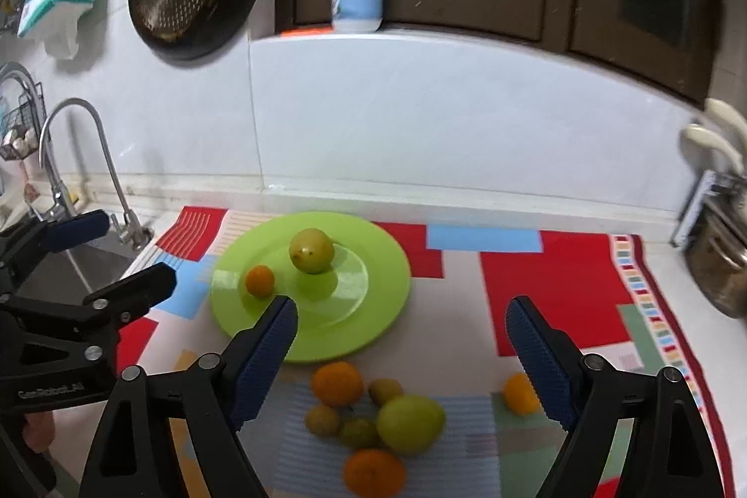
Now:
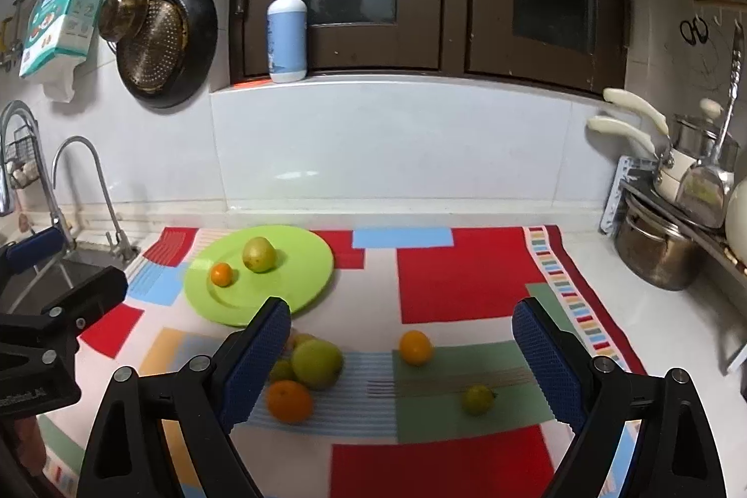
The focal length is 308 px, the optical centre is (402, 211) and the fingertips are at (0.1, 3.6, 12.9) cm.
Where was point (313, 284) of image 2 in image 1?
[387, 299]
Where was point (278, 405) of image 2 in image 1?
[364, 484]
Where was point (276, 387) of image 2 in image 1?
[362, 461]
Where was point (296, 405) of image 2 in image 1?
[386, 481]
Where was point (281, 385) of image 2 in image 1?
[367, 459]
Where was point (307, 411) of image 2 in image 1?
[398, 485]
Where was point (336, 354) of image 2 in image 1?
[434, 414]
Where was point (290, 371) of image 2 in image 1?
[374, 436]
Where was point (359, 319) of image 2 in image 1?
[447, 350]
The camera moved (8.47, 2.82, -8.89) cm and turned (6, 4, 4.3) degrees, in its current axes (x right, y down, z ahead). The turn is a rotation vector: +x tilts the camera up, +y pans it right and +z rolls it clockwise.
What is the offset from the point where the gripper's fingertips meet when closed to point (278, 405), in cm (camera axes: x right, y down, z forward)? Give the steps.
Same point in image 1: (364, 484)
Lens distortion: too large to triangulate
Estimated depth ≈ 20.5 cm
Right of the camera ≈ -10.4 cm
Down from the camera ≈ 16.3 cm
Offset = (right, down, depth) − fingertips = (-10.4, 16.3, 20.5) − (0.1, 3.6, 12.9) = (-10.5, 12.7, 7.6) cm
Between the fingers? no
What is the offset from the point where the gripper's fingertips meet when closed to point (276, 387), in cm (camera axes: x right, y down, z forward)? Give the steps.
Same point in image 1: (362, 461)
Lens distortion: too large to triangulate
Estimated depth ≈ 21.7 cm
Right of the camera ≈ -10.8 cm
Down from the camera ≈ 15.1 cm
Offset = (right, down, depth) − fingertips = (-10.8, 15.1, 21.7) − (0.1, 3.6, 12.9) = (-10.9, 11.5, 8.8) cm
Between the fingers? no
